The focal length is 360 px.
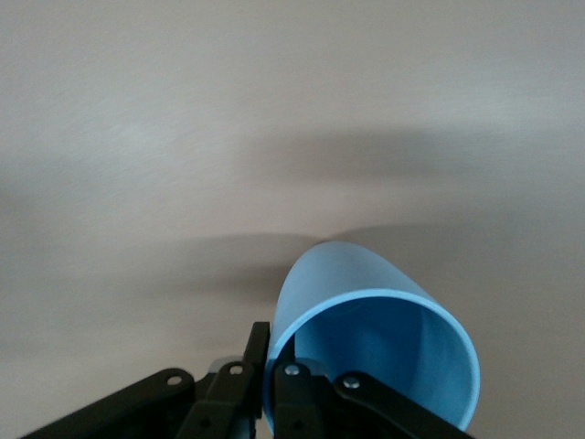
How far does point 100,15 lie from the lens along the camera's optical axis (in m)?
0.207

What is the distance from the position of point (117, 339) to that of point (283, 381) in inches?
7.46

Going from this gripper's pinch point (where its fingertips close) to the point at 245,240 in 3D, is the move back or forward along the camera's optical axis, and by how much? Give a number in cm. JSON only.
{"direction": "forward", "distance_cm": 7.5}

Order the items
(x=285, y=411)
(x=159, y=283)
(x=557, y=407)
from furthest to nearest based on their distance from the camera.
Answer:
(x=557, y=407) > (x=159, y=283) > (x=285, y=411)

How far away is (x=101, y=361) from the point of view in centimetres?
25.5

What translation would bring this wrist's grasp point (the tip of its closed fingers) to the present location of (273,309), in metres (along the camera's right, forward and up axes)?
(-0.005, 0.087, 0.001)

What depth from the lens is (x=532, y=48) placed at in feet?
0.721

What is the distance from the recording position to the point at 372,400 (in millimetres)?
102

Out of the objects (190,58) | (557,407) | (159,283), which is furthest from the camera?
(557,407)

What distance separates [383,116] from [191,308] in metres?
0.183

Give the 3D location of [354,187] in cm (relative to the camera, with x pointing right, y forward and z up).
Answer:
(3.9, 23.4, 2.4)

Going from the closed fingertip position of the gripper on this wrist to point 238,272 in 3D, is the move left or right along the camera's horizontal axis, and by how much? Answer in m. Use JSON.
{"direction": "left", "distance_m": 0.029}

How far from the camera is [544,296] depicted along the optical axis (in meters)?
0.257

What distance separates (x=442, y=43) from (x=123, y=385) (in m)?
0.321

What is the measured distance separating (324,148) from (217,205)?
0.080 meters

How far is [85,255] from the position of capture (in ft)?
0.780

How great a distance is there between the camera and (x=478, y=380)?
0.128 meters

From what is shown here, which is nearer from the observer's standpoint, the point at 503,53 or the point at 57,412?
the point at 503,53

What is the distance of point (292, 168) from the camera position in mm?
230

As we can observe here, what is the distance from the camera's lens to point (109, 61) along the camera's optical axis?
212 mm

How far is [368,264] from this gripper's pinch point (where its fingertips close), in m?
0.063

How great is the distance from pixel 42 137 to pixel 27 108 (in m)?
0.018

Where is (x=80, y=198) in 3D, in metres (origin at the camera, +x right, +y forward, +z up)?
(-0.140, 0.229, 0.017)

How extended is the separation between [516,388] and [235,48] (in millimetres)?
319

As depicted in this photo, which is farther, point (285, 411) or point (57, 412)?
point (57, 412)

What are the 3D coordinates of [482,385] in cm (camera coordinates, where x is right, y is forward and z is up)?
(14.4, 27.1, -12.5)
